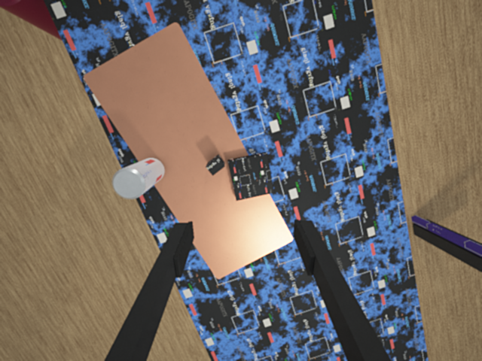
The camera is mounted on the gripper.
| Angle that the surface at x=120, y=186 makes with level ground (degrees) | 0 |
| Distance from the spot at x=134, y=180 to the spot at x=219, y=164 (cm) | 15.5 |
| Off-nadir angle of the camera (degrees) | 14 |
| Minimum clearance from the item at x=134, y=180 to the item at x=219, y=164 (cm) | 9.4 |
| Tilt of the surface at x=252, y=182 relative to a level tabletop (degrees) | 0 |
